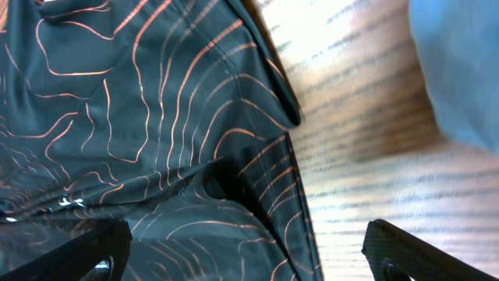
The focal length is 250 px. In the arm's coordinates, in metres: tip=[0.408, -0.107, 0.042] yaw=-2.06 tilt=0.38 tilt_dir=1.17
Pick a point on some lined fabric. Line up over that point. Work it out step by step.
Lined fabric: pixel (150, 114)
Going straight down, the gripper lands at: (279, 170)
Offset right in the picture ≈ -0.085 m
Offset up in the picture ≈ 0.018 m
Picture right, in the arm's axes = (cos(yaw), sin(yaw)) = (cos(-2.06), sin(-2.06)) = (-0.470, -0.883)
Picture up, in the arm's axes = (-sin(yaw), cos(yaw)) = (0.883, -0.470)
Move = offset right × picture right + offset up × picture up = -0.085 × (-0.470, -0.883) + 0.018 × (0.883, -0.470) = (0.056, 0.067) m
Target = tip + move = (0.408, -0.107) + (0.056, 0.067) = (0.464, -0.040) m
Length of the move = √(0.056² + 0.067²) = 0.087 m
Lined up already (within 0.02 m)? 0.087 ≥ 0.02, so no
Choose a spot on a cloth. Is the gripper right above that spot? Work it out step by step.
Cloth: pixel (454, 24)
Going straight down, the gripper lands at: (279, 170)
Offset right in the picture ≈ 0.049 m
Offset up in the picture ≈ 0.071 m
Picture right, in the arm's axes = (cos(yaw), sin(yaw)) = (cos(-2.06), sin(-2.06)) = (-0.470, -0.883)
Picture up, in the arm's axes = (-sin(yaw), cos(yaw)) = (0.883, -0.470)
Move = offset right × picture right + offset up × picture up = 0.049 × (-0.470, -0.883) + 0.071 × (0.883, -0.470) = (0.040, -0.077) m
Target = tip + move = (0.408, -0.107) + (0.040, -0.077) = (0.448, -0.184) m
Length of the move = √(0.040² + (-0.077)²) = 0.087 m
Lined up (within 0.02 m)? 0.087 ≥ 0.02, so no
